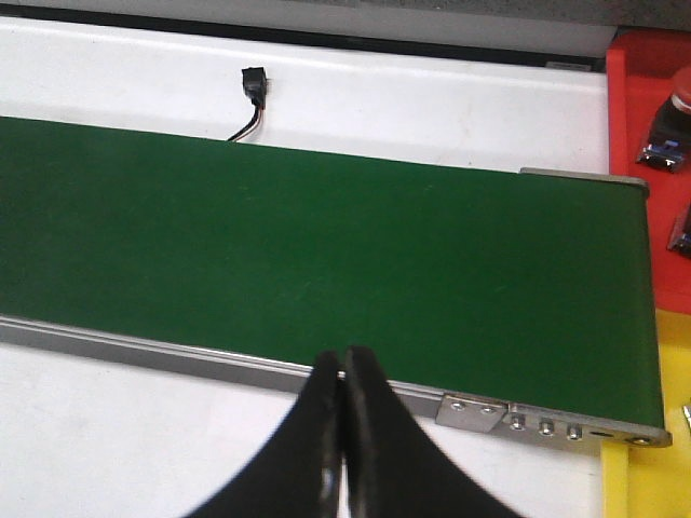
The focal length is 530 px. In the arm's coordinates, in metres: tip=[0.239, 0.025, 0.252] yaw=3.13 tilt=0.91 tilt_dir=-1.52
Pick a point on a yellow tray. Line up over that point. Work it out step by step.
Yellow tray: pixel (646, 482)
Spot straight below the gripper: (384, 495)
Gap right in the picture ~ 0.153 m
Gap up in the picture ~ 0.013 m
Picture right, in the arm's axes = (cos(yaw), sin(yaw)) = (cos(3.13), sin(3.13)) = (-1.000, 0.012)
Picture up, in the arm's axes = (-sin(yaw), cos(yaw)) = (-0.012, -1.000)
Move = gap right * picture right + gap up * picture up = 0.153 * (-1.000, 0.012) + 0.013 * (-0.012, -1.000) = (-0.153, -0.011) m
New position = tip + move = (0.239, 0.025) + (-0.153, -0.011) = (0.086, 0.014) m
Distance to move = sqrt((-0.153)**2 + (-0.011)**2) = 0.153 m
Lined up to begin with (within 0.02 m)? 0.153 >= 0.02, so no
